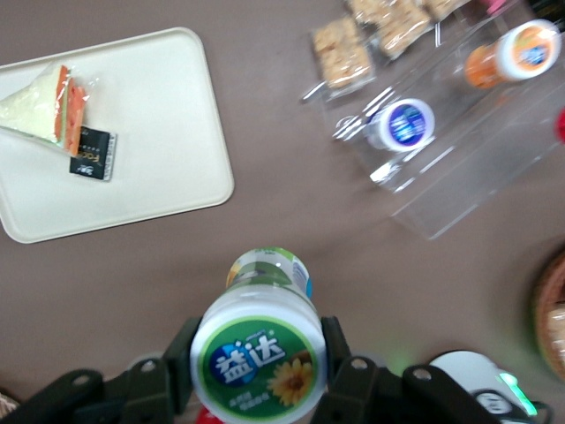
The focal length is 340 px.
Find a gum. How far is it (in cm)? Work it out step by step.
Location: (259, 354)
Edge pixels: (194, 336), (322, 336)
Apparent size = 322 − 194 = 128 px
Physical size ≈ 4.8 cm
Distance from the camera = focal length × physical size / apparent size = 340 × 4.8 / 128 = 12.8 cm
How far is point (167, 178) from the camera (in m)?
0.54
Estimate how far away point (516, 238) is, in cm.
55.9
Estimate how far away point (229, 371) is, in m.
0.13
